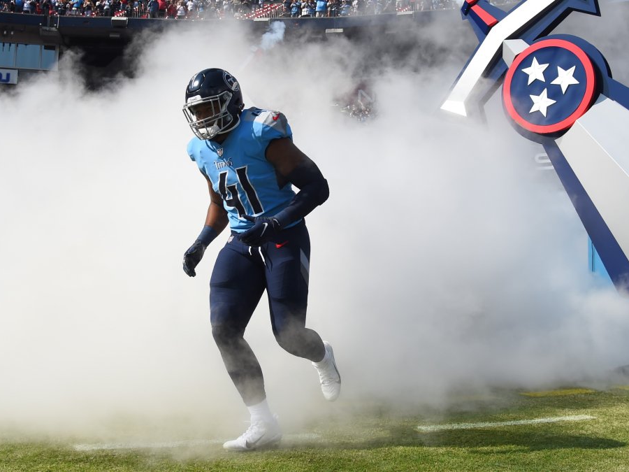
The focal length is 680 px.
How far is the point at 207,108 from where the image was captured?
312cm

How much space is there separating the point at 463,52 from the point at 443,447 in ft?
26.6

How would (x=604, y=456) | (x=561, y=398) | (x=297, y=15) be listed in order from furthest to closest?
(x=297, y=15)
(x=561, y=398)
(x=604, y=456)

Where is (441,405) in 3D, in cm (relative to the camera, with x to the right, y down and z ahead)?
(74, 99, 394)

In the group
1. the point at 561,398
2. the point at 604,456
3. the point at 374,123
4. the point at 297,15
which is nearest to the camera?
the point at 604,456

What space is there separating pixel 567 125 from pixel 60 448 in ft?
10.2

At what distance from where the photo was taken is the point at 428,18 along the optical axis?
1502 cm

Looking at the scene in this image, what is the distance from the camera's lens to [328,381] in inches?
133

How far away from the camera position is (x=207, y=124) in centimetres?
314

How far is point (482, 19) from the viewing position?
4202mm

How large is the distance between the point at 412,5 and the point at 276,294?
13.7 m

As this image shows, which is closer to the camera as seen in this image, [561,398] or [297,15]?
[561,398]

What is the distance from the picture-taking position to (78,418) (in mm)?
3582

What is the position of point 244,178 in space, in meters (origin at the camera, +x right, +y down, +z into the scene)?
(-0.33, -0.27, 3.22)

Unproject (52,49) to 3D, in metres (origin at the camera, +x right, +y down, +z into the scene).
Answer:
(-8.73, -6.23, 22.69)

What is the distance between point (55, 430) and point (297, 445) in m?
1.22

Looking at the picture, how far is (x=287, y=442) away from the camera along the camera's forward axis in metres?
3.20

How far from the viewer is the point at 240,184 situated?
3237 mm

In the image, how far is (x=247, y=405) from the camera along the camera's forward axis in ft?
10.5

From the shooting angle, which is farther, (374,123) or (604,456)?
(374,123)

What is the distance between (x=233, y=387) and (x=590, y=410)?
2.06m

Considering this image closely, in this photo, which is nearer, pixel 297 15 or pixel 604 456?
pixel 604 456

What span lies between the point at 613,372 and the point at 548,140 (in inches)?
73.6
